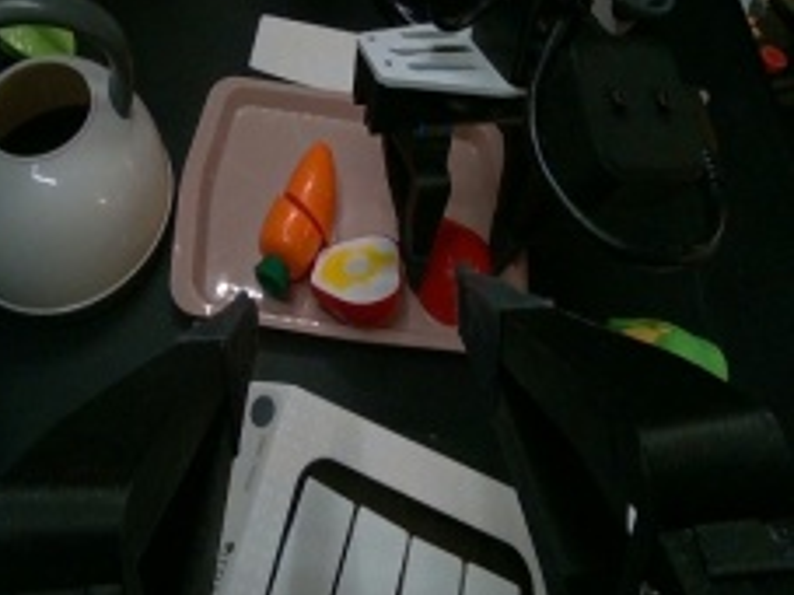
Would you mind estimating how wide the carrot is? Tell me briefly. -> Close to 34 millimeters.
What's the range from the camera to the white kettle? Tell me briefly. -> The depth is 268 millimeters.
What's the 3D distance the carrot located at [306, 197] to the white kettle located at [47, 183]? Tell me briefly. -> Around 133 millimeters.
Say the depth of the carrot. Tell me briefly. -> Estimated at 318 millimeters.
